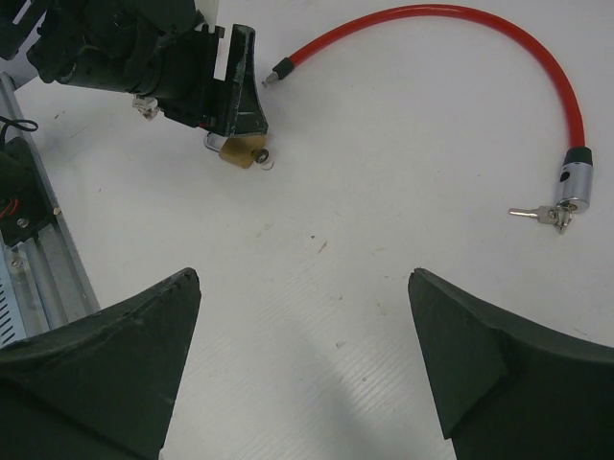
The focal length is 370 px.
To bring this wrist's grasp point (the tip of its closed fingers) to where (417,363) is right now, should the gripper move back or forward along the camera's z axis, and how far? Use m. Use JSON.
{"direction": "forward", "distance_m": 0.164}

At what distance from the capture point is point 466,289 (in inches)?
13.01

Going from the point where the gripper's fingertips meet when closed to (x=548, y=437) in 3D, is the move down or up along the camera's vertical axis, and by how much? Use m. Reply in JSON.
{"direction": "down", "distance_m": 0.020}

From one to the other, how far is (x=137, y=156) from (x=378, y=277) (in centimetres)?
36.3

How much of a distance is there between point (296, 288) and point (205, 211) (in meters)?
0.151

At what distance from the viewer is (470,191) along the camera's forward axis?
370 millimetres

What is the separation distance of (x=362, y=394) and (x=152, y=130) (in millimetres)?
436

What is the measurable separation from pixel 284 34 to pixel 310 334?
0.433 metres

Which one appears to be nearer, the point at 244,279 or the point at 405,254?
the point at 405,254

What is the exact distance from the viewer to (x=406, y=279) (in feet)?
1.137

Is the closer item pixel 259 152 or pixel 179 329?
pixel 179 329

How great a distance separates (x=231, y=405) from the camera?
334mm

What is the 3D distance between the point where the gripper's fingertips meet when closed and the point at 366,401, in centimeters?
20.9

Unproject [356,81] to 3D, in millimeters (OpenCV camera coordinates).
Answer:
(60, -190, 469)

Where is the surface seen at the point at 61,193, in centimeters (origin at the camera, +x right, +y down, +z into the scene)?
(-33.8, -5.4, 50.7)

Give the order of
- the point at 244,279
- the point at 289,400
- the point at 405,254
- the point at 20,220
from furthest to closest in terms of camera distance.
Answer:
the point at 20,220
the point at 244,279
the point at 405,254
the point at 289,400

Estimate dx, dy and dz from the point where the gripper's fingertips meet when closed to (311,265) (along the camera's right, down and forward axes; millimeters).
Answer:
(4, 16, 226)

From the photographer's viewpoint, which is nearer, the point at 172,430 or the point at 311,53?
the point at 172,430

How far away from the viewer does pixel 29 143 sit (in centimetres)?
57.0

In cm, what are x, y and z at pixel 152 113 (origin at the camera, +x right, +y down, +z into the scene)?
(-22.5, -17.1, 53.4)

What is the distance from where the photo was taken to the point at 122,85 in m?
0.293

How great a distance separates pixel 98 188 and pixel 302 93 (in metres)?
0.299

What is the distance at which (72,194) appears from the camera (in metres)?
0.502

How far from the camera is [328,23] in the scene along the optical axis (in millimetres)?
530

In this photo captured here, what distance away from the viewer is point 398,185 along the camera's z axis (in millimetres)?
391

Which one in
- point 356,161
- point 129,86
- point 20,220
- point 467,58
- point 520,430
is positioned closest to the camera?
point 520,430

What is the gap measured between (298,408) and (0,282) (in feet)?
1.371
